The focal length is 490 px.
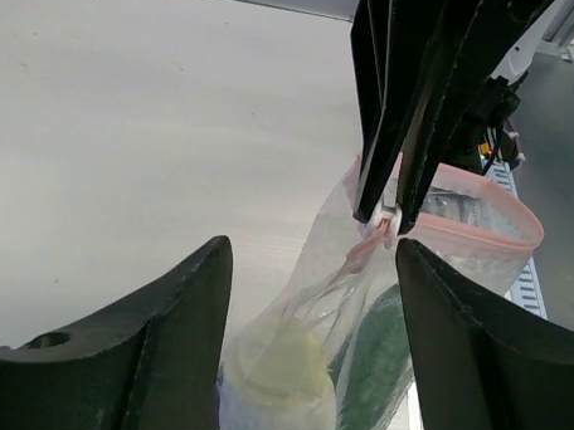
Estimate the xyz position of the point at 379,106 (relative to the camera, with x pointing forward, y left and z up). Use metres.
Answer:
(0.171, -0.033, 0.039)

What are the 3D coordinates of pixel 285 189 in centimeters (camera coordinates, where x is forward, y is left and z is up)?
(58.5, 0.2, 3.1)

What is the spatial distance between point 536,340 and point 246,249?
0.469 meters

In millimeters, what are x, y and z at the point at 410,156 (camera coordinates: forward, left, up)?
(150, -39, 18)

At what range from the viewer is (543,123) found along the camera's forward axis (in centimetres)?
71.9

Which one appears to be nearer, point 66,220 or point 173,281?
point 173,281

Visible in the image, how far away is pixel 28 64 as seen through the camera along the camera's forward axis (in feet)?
2.074

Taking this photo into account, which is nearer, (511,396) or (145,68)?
(511,396)

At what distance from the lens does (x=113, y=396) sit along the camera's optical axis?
67 millimetres

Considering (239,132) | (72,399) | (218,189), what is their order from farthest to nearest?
(239,132) → (218,189) → (72,399)

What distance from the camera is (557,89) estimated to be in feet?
2.525

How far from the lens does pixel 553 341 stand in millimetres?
73

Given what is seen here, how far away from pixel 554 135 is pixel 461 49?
68.4cm

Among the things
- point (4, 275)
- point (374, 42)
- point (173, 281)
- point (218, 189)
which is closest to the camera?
point (173, 281)

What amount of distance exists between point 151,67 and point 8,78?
17.0cm

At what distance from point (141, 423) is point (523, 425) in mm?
55

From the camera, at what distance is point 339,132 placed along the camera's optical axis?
64.6cm

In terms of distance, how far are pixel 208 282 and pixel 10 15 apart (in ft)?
2.360

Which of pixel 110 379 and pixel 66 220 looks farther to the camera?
pixel 66 220

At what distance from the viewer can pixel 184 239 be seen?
1.741 feet

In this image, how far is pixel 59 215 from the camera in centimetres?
52.5

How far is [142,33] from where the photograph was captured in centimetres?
69.5

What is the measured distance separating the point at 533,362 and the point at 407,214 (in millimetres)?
102
